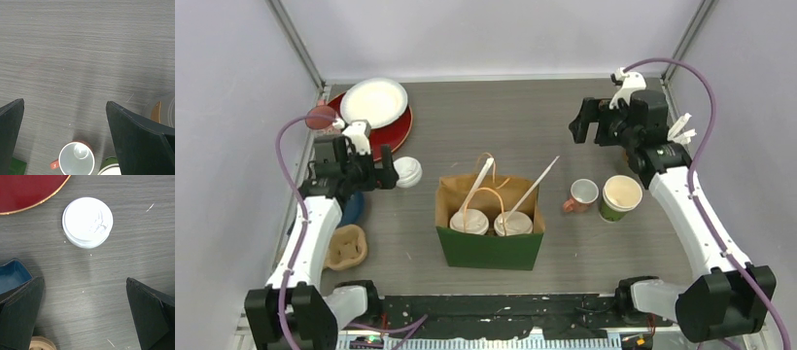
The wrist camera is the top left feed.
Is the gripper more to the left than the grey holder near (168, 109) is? yes
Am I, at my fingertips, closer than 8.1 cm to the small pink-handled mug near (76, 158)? no
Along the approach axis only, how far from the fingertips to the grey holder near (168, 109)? 3.0 cm
